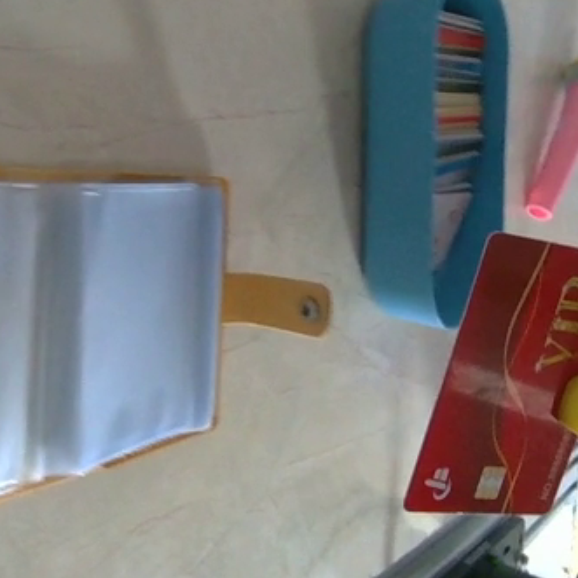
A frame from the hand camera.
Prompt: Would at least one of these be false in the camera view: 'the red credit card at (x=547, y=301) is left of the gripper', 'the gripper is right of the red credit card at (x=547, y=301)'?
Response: yes

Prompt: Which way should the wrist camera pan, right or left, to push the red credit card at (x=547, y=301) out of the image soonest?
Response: left

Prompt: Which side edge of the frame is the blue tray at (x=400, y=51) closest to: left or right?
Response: right

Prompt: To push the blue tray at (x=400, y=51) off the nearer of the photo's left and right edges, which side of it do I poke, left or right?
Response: left

